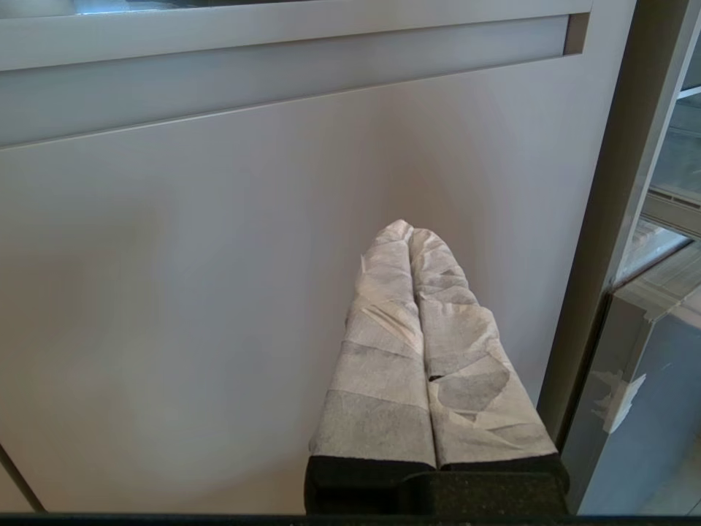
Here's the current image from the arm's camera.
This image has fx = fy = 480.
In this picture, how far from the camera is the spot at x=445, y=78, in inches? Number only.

12.7

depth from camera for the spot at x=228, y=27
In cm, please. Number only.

23.2

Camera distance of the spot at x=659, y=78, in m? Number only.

0.447

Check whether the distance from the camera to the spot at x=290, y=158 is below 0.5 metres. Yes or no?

Yes

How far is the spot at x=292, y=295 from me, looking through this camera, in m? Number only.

0.327

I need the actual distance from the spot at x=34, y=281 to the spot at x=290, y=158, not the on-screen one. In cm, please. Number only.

14.4

